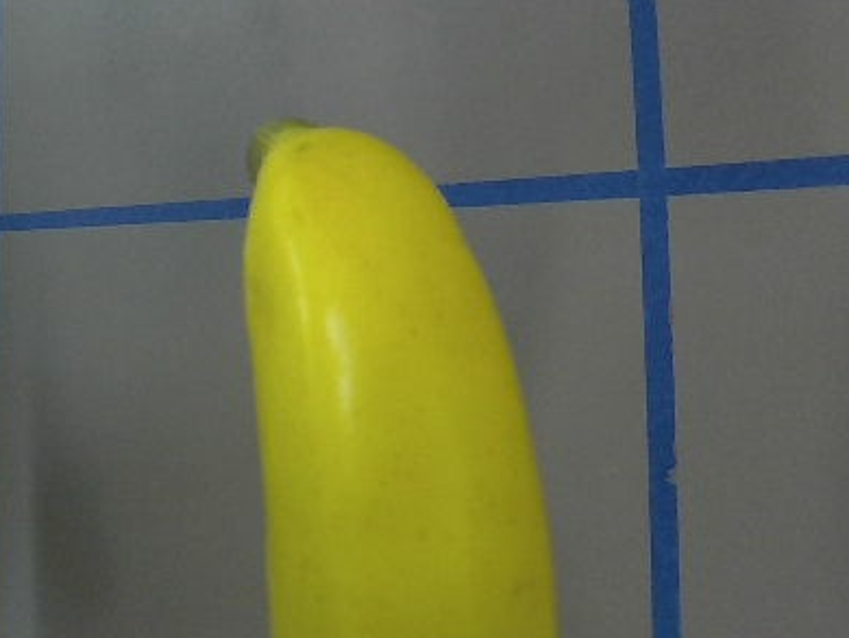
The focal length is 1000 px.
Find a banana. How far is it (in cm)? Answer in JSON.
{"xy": [410, 562], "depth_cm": 12.8}
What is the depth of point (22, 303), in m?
0.581
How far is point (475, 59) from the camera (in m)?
0.408
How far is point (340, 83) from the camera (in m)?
0.449
